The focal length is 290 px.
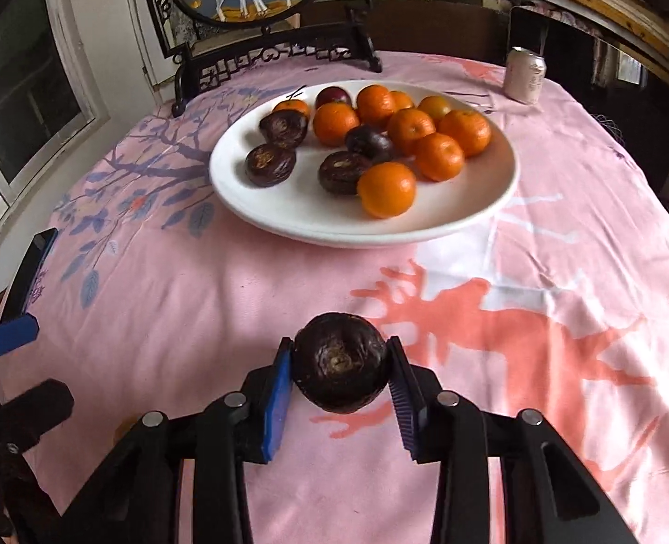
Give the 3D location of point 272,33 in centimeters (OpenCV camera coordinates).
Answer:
(-11.8, -43.6, 38.3)

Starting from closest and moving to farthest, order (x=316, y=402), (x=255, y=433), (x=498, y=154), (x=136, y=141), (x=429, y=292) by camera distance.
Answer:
(x=255, y=433) < (x=316, y=402) < (x=429, y=292) < (x=498, y=154) < (x=136, y=141)

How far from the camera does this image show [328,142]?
237mm

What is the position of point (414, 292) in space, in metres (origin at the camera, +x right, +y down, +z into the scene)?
(0.045, 0.012, 0.159)

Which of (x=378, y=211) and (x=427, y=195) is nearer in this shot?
(x=378, y=211)

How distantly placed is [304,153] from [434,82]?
28.6 cm

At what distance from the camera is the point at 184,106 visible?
0.428 m

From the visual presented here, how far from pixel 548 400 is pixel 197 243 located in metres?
0.254

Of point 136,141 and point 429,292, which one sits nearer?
point 429,292

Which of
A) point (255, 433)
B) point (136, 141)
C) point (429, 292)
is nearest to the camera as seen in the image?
point (255, 433)

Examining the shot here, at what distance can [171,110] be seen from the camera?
44.2 cm

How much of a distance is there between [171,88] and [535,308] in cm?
169.7

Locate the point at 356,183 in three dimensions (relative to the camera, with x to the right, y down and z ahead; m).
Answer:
(0.015, -0.060, 0.188)

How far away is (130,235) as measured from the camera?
0.223 meters

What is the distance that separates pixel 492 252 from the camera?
16.9cm

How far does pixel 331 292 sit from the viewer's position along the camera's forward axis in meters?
0.166

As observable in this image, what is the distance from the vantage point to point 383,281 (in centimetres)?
16.6

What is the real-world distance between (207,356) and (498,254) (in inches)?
7.57

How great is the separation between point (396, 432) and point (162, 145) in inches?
17.64

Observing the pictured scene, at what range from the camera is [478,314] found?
0.481 feet

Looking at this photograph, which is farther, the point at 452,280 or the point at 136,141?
the point at 136,141

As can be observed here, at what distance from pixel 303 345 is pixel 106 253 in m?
0.238

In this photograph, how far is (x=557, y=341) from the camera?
0.125 m
